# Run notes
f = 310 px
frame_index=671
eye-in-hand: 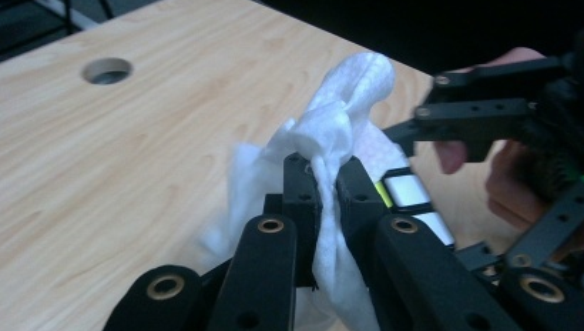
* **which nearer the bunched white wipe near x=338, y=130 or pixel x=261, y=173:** The bunched white wipe near x=338, y=130
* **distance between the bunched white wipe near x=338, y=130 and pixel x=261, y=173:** 4.1 centimetres
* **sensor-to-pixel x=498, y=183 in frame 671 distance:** 18.6 centimetres
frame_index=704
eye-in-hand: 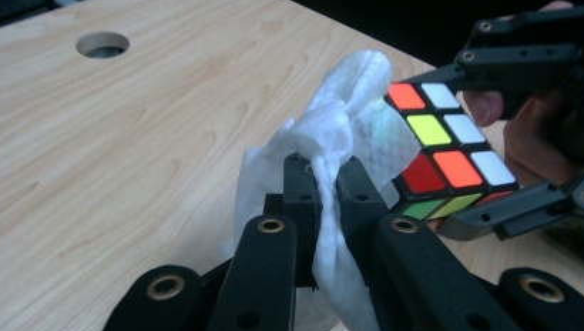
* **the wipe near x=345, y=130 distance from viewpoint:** 10.0 centimetres
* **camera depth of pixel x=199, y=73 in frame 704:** 31.7 centimetres
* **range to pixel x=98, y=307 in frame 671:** 18.8 centimetres
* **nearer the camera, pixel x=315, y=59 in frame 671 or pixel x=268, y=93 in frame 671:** Pixel x=268, y=93 in frame 671
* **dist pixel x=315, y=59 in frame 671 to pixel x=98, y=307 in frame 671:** 33.4 centimetres
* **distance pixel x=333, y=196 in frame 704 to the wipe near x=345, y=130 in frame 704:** 2.2 centimetres
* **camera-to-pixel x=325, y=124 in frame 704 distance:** 9.9 centimetres
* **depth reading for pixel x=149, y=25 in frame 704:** 35.6 centimetres
